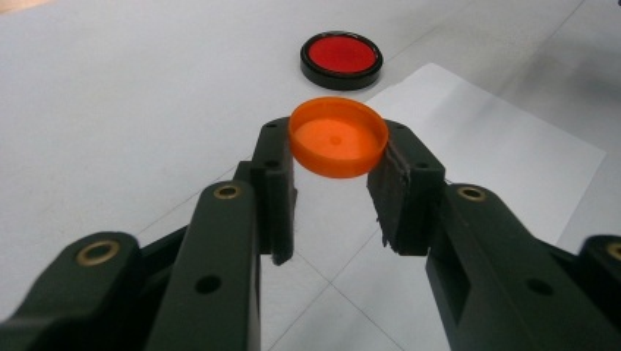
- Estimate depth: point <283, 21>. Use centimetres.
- I'd estimate 31.7 centimetres.
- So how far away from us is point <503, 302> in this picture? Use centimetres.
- The camera is 4.5 centimetres from point <503, 302>.
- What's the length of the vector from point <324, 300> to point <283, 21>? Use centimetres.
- About 27.2 centimetres, straight-line.
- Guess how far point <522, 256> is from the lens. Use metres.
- Roughly 0.052 metres from the viewpoint.
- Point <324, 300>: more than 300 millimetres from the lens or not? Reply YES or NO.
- NO
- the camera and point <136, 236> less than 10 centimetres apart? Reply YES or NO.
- NO
